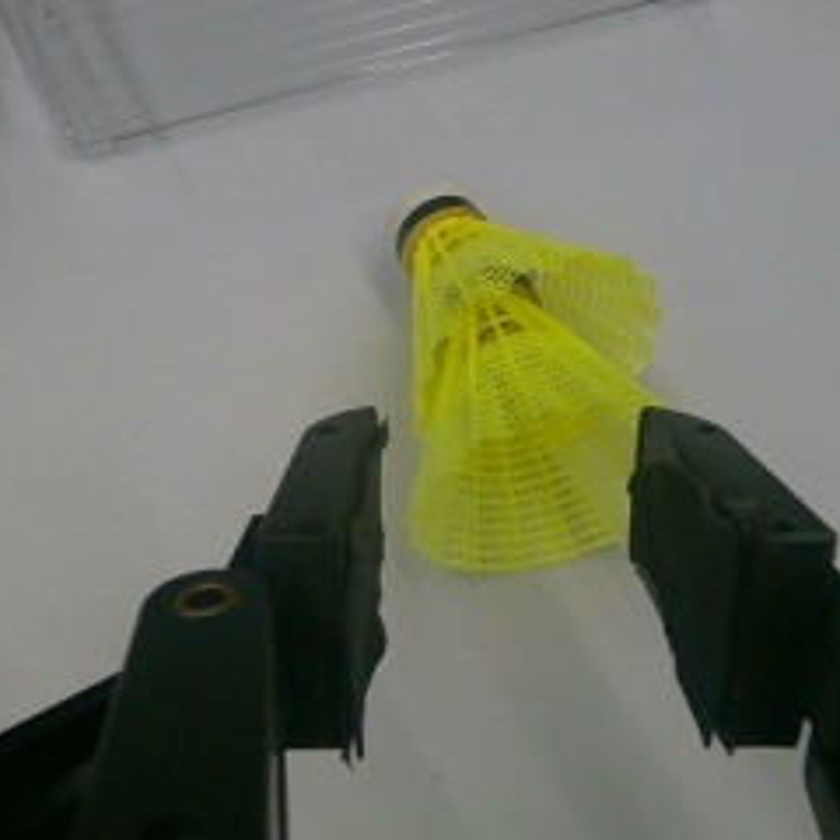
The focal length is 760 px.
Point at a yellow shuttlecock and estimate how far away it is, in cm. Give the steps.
Location: (533, 306)
Endpoints: (524, 231), (541, 563)
Size in pixels = √((541 - 524)² + (563 - 231)²) = 332 px
True size ≈ 8.2 cm
Depth = focal length · true size / size in pixels = 760 · 8.2 / 332 = 18.8 cm
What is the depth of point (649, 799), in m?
0.168
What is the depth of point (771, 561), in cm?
7.1
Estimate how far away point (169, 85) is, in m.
0.257
